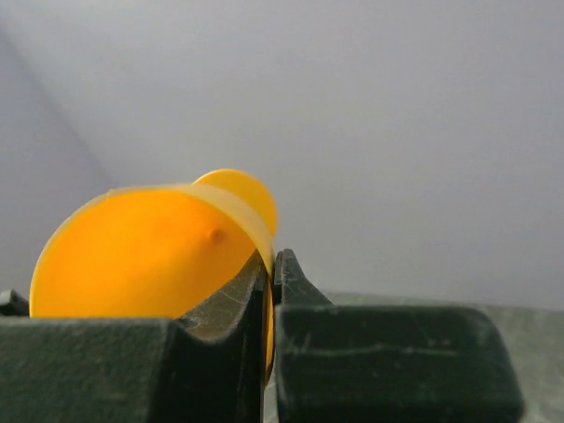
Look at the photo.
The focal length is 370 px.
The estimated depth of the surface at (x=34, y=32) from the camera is 707 millimeters.
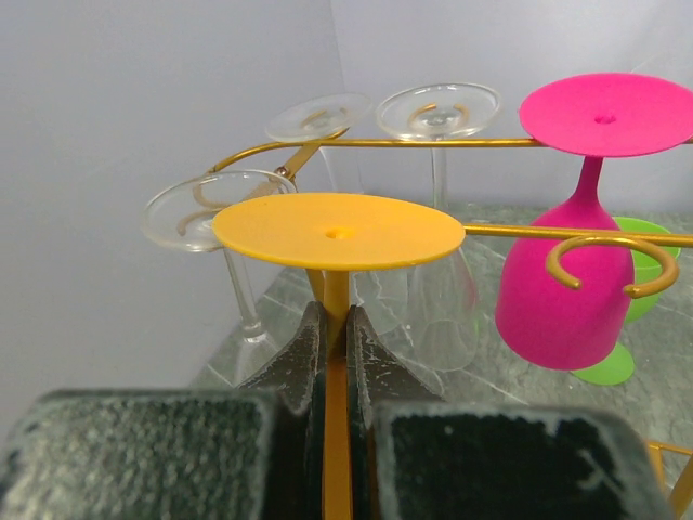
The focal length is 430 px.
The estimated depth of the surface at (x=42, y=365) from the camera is 397 millimeters.
